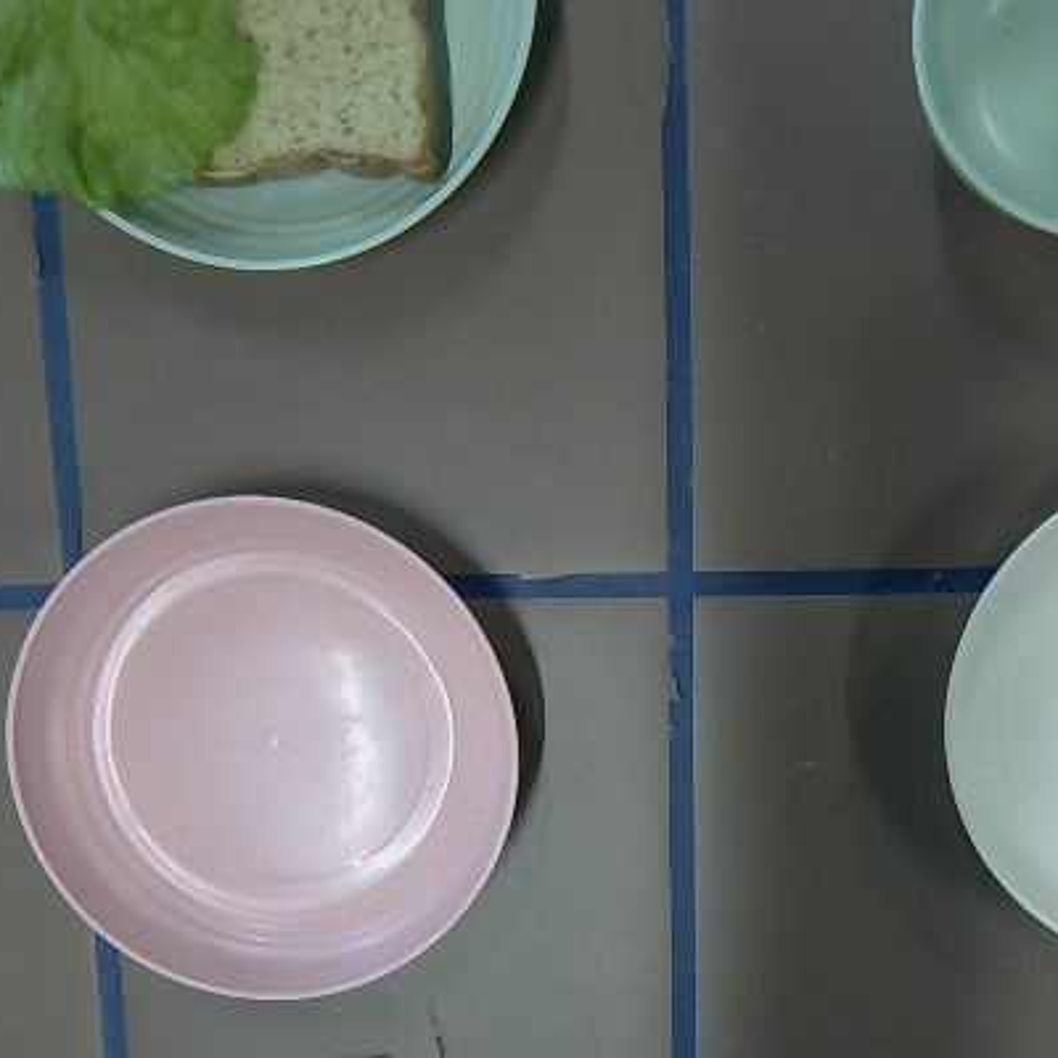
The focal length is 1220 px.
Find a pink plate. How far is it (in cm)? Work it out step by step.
Pixel: (263, 733)
Edges: (9, 748), (514, 748)
Span in the image = 514 - 9 = 505 px
True span ≈ 19.8 cm
Distance from the camera = focal length × true span / span in the image = 1220 × 19.8 / 505 = 47.8 cm
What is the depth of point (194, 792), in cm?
50.1
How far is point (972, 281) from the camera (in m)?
0.466
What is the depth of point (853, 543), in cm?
48.2
